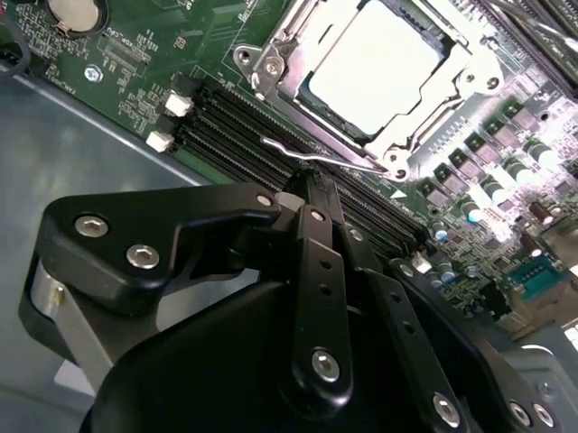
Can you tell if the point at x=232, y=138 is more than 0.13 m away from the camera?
yep
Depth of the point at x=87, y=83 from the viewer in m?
0.167 m
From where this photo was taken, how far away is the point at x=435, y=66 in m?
0.150 m
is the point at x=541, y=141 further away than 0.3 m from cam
nope
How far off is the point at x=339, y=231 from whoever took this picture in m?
0.124 m
